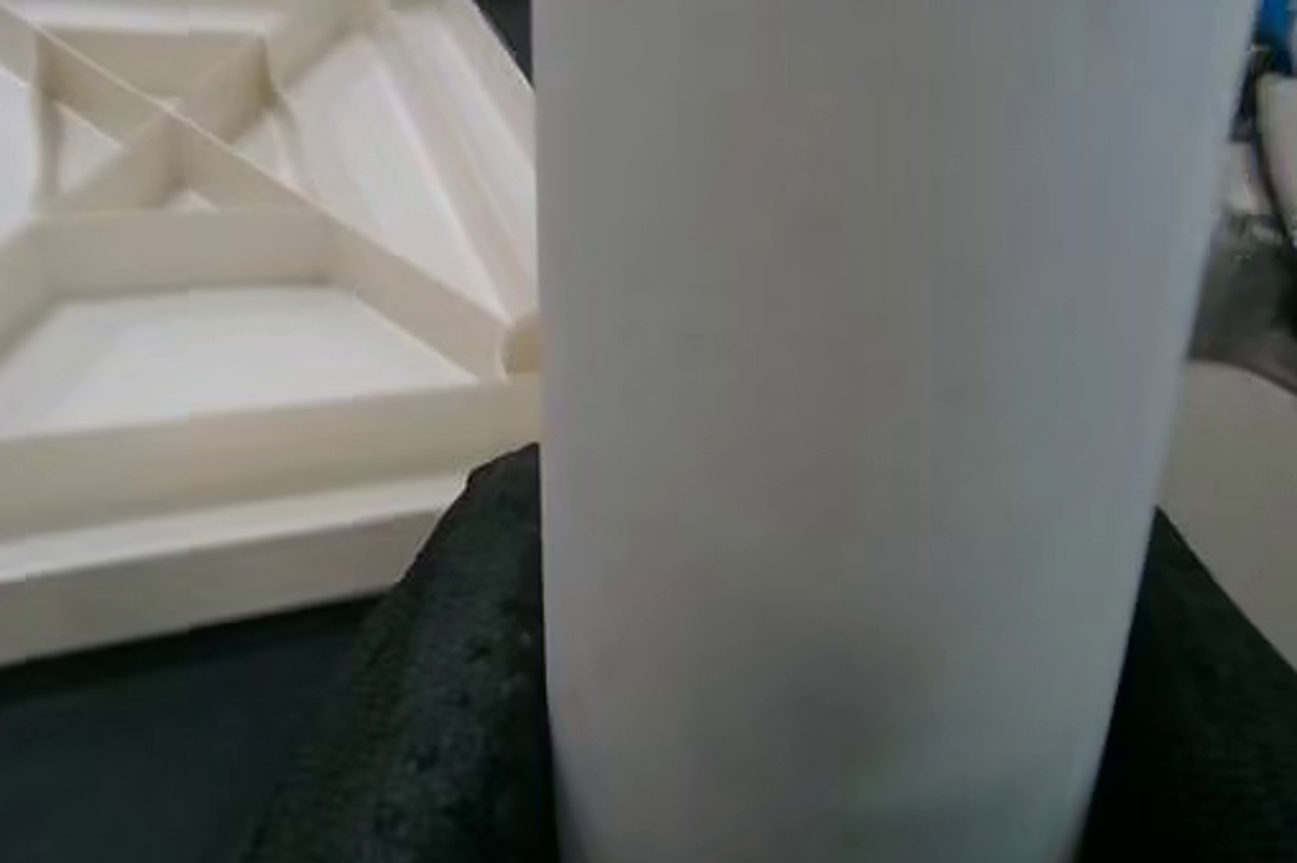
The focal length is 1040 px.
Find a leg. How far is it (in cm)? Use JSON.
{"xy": [861, 404], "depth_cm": 5.3}
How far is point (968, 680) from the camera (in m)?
0.056
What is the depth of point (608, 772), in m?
0.060
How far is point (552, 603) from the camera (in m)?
0.063
